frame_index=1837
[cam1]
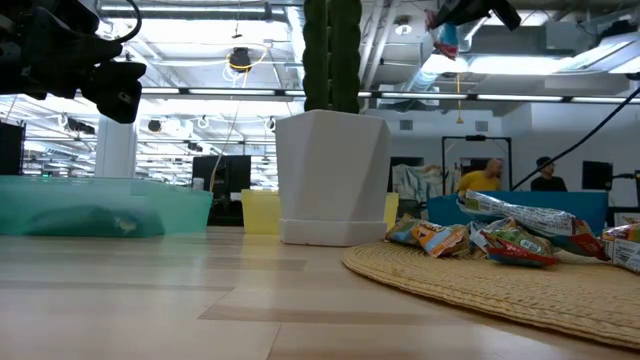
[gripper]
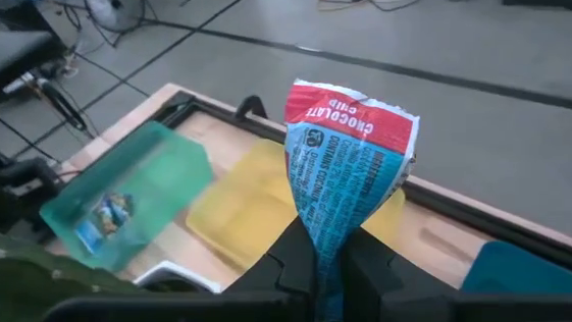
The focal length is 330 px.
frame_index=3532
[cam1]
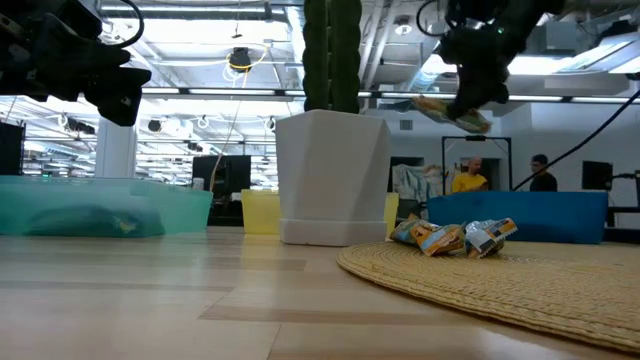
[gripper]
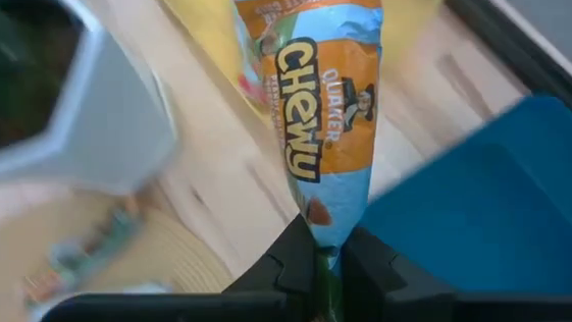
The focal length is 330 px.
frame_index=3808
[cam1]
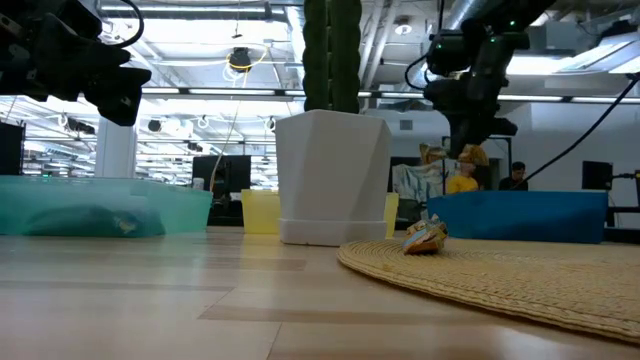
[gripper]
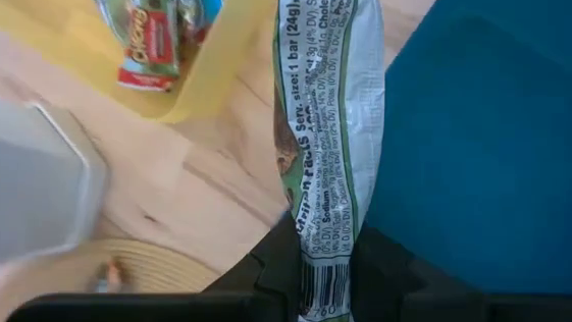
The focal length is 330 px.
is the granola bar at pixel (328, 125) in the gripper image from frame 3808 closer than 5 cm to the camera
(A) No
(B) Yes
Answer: (A) No
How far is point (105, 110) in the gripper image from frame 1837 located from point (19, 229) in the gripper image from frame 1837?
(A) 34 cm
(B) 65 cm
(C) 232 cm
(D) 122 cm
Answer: (C) 232 cm
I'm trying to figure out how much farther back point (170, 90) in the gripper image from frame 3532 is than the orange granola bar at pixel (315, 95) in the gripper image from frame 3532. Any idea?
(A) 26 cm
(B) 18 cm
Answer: (A) 26 cm
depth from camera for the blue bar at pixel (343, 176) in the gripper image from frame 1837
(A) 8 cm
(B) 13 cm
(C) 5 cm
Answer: (A) 8 cm
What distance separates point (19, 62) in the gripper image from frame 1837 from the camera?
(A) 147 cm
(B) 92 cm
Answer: (B) 92 cm
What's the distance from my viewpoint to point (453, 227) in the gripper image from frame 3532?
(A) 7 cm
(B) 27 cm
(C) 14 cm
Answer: (B) 27 cm
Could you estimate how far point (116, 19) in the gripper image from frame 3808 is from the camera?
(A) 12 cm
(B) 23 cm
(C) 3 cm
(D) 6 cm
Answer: (B) 23 cm
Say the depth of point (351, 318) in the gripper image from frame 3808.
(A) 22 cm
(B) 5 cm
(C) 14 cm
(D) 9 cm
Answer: (D) 9 cm
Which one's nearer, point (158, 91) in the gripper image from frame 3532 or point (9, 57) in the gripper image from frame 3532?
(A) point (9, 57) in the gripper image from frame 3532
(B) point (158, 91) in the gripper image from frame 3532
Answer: (A) point (9, 57) in the gripper image from frame 3532
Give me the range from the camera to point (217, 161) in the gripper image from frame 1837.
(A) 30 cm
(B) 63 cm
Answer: (B) 63 cm
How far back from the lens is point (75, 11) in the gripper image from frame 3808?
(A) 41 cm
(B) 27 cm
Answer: (B) 27 cm
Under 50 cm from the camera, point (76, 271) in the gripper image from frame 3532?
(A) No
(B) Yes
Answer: (B) Yes
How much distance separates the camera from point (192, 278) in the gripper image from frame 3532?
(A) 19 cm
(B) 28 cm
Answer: (B) 28 cm
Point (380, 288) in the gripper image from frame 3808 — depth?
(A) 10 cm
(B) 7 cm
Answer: (B) 7 cm
